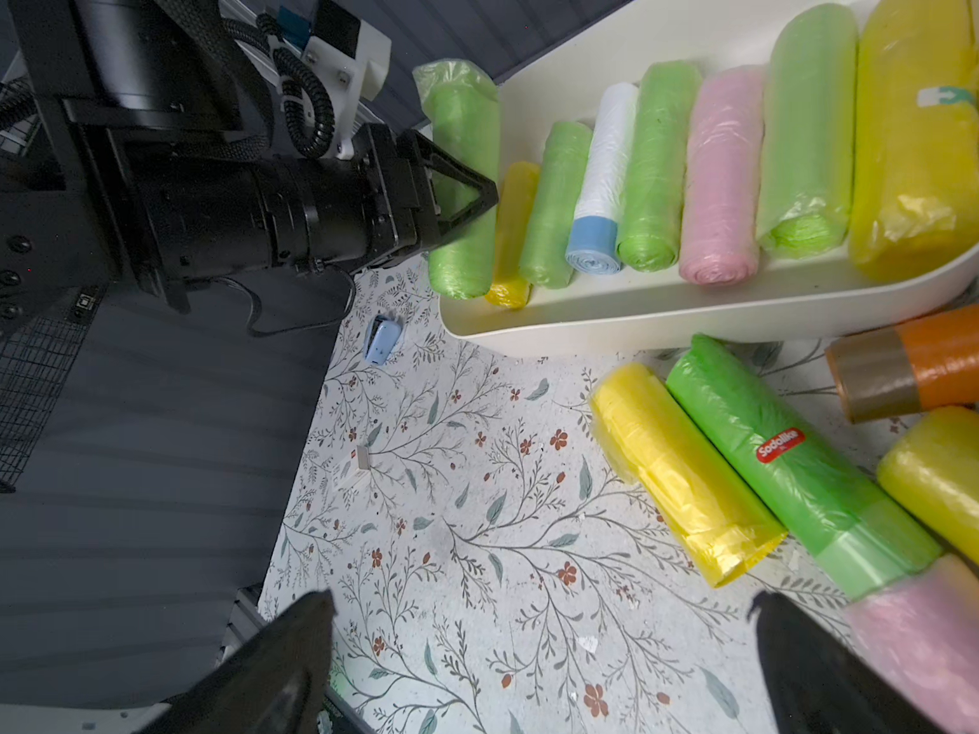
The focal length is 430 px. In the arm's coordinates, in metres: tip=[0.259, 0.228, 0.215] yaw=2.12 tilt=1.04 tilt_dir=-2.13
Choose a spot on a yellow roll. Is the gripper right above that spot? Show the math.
Yellow roll: at (725, 528)
Going straight down, the gripper lands at: (763, 597)
Error right in the image ~ -0.002 m
Error up in the image ~ 0.031 m
Image right, in the arm's axes = (cos(yaw), sin(yaw)) = (cos(2.12), sin(2.12)) = (-0.522, 0.853)
Image up, in the arm's axes = (-sin(yaw), cos(yaw)) = (-0.853, -0.522)
Move = error right * image right + error up * image up = -0.002 * (-0.522, 0.853) + 0.031 * (-0.853, -0.522) = (-0.025, -0.018) m
Goal = tip + move = (0.259, 0.228) + (-0.025, -0.018) = (0.234, 0.210) m
Length of the move = sqrt((-0.025)**2 + (-0.018)**2) = 0.031 m
Lined up (within 0.02 m)? 0.031 >= 0.02, so no
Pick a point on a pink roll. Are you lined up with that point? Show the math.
Pink roll: at (721, 252)
Going straight down, the gripper lands at: (763, 597)
Error right in the image ~ 0.021 m (as if seen from straight overhead; perspective puts the point's pixel left of the landing spot)
Error up in the image ~ 0.183 m
Image right, in the arm's axes = (cos(yaw), sin(yaw)) = (cos(2.12), sin(2.12)) = (-0.522, 0.853)
Image up, in the arm's axes = (-sin(yaw), cos(yaw)) = (-0.853, -0.522)
Move = error right * image right + error up * image up = 0.021 * (-0.522, 0.853) + 0.183 * (-0.853, -0.522) = (-0.167, -0.078) m
Goal = tip + move = (0.259, 0.228) + (-0.167, -0.078) = (0.092, 0.150) m
Length of the move = sqrt((-0.167)**2 + (-0.078)**2) = 0.184 m
Lined up (within 0.02 m)? 0.184 >= 0.02, so no
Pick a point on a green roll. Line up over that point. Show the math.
Green roll: at (649, 231)
Going straight down, the gripper lands at: (763, 597)
Error right in the image ~ -0.022 m
Error up in the image ~ 0.216 m
Image right, in the arm's axes = (cos(yaw), sin(yaw)) = (cos(2.12), sin(2.12)) = (-0.522, 0.853)
Image up, in the arm's axes = (-sin(yaw), cos(yaw)) = (-0.853, -0.522)
Move = error right * image right + error up * image up = -0.022 * (-0.522, 0.853) + 0.216 * (-0.853, -0.522) = (-0.173, -0.132) m
Goal = tip + move = (0.259, 0.228) + (-0.173, -0.132) = (0.086, 0.096) m
Length of the move = sqrt((-0.173)**2 + (-0.132)**2) = 0.218 m
Lined up before moving (within 0.02 m)? 0.218 >= 0.02, so no
